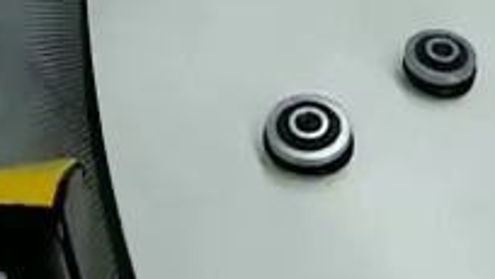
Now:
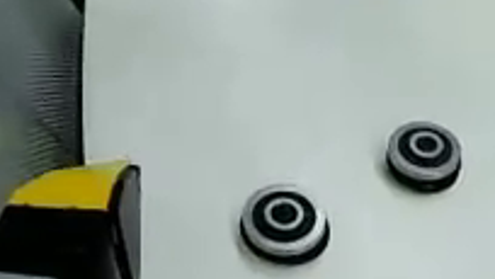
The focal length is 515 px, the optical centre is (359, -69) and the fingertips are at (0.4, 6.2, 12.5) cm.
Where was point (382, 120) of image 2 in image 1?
[394, 30]
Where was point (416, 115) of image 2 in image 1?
[429, 23]
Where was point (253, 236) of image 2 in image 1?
[277, 147]
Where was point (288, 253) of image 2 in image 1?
[314, 163]
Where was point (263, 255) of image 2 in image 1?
[288, 167]
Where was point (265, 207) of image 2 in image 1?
[289, 117]
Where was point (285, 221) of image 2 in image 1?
[309, 130]
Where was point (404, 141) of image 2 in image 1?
[420, 47]
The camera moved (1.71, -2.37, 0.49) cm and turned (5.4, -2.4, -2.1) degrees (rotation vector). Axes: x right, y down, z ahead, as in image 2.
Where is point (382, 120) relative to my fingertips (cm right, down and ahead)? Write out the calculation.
In image 1: (394, 30)
Lens distortion: too large to triangulate
Depth by eye: about 30.9 cm
Right of the camera: about 1.4 cm
Down from the camera: about 11.9 cm
Offset = (right, down, depth) - fingertips = (1.4, 11.9, 30.9) - (0.4, 6.2, 12.5) = (1.0, 5.7, 18.4) cm
Between the fingers? no
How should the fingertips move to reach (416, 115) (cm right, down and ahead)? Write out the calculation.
In image 1: (429, 23)
Lens distortion: too large to triangulate
Depth by eye: about 31.5 cm
Right of the camera: about 3.6 cm
Down from the camera: about 11.8 cm
Offset = (right, down, depth) - fingertips = (3.6, 11.8, 31.5) - (0.4, 6.2, 12.5) = (3.2, 5.6, 19.0) cm
Between the fingers? no
